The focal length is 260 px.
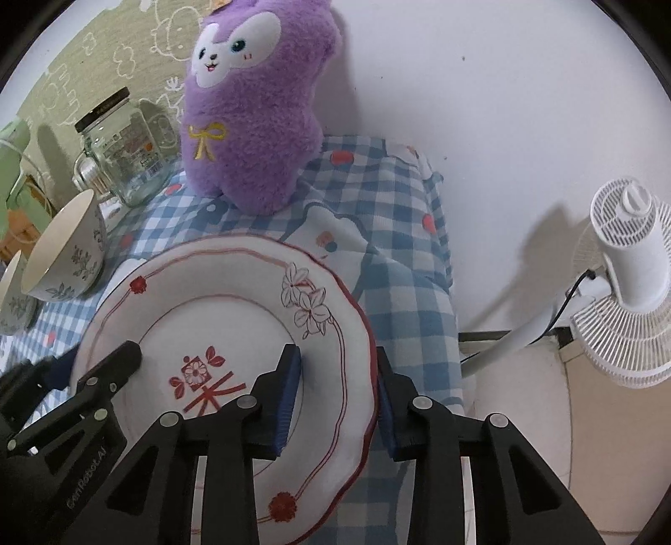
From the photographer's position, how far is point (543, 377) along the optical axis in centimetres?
73.0

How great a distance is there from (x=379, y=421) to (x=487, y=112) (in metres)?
0.314

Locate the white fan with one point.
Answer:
(629, 294)

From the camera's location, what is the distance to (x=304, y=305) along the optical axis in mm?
128

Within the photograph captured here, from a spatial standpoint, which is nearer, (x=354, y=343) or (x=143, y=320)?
(x=354, y=343)

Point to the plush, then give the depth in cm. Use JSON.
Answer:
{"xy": [256, 105], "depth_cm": 13.1}

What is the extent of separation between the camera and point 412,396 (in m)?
0.083

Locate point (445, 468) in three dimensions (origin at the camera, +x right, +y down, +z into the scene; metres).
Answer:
(0.029, 0.046, 0.050)

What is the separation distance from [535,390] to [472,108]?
100.5 centimetres

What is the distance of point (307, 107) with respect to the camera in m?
0.149

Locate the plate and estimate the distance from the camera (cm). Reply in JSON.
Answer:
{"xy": [210, 319], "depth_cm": 14.2}

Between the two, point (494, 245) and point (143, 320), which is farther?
point (494, 245)

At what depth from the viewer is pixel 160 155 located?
0.220 metres

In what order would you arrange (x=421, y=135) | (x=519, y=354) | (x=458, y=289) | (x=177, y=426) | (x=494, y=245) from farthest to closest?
(x=519, y=354) > (x=458, y=289) > (x=494, y=245) > (x=421, y=135) > (x=177, y=426)

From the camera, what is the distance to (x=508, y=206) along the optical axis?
0.313 meters

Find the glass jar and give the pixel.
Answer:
(122,159)

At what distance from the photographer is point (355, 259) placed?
0.157 m

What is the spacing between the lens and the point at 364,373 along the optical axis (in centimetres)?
10.0

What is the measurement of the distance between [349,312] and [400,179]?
0.485 feet

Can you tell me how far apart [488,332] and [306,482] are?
87.4 centimetres

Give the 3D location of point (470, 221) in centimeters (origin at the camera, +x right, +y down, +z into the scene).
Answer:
(21.3, -10.3, 35.4)
